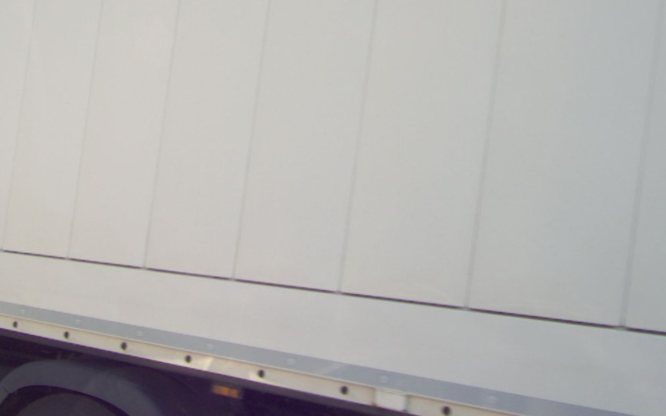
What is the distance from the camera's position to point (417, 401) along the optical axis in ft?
6.61

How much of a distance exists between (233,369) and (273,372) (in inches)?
7.2

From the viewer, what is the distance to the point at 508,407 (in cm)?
188

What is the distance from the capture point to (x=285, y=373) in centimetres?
216

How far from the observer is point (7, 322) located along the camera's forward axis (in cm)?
276

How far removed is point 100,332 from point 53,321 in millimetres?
269

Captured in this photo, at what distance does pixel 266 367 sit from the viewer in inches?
86.5

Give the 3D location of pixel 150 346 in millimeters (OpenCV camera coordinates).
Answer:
(-671, 485, 2456)

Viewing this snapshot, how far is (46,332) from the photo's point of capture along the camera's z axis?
8.75 ft

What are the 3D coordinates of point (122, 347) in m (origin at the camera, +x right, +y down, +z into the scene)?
(-0.79, 0.50, 2.51)

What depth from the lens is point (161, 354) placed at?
2.42m

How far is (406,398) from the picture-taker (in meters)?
2.03

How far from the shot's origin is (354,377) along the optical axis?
210 centimetres

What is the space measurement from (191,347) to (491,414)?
1.04 meters

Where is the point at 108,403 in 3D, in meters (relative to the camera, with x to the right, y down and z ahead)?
(-0.98, 0.82, 2.87)

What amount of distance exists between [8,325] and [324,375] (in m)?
1.48

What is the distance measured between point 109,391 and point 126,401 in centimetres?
19
